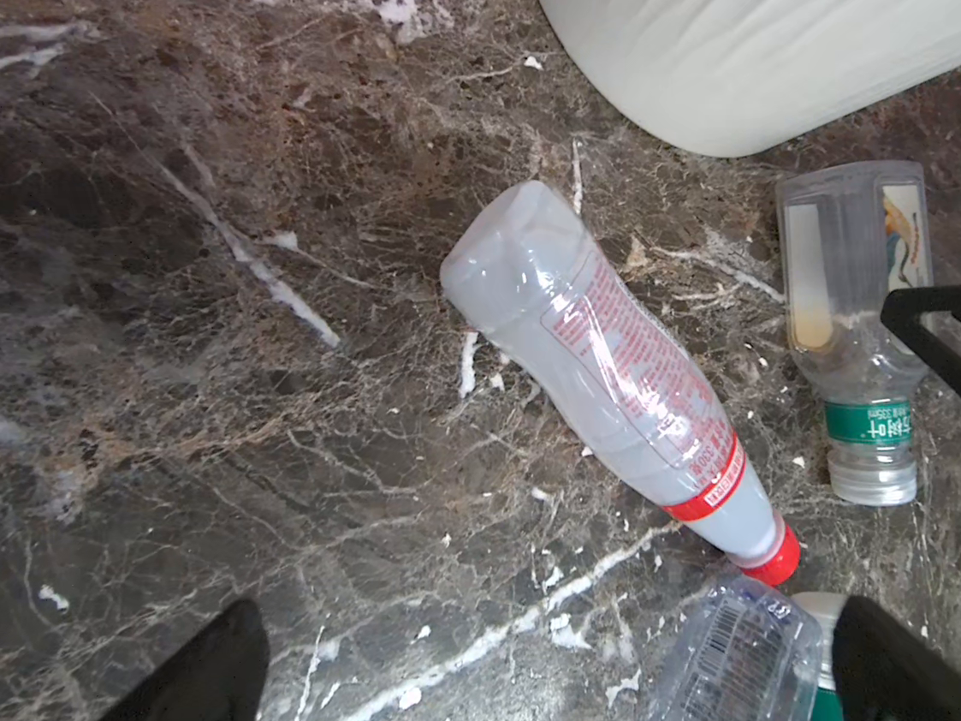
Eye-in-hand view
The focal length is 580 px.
(1) i need the depth for the green-white label at <872, 426>
[inches] A rough figure will do. Format: JSON
Solution: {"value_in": 11}
(2) The green-white label at <872, 426>: left or right of the hand? Format: JSON
Solution: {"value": "right"}
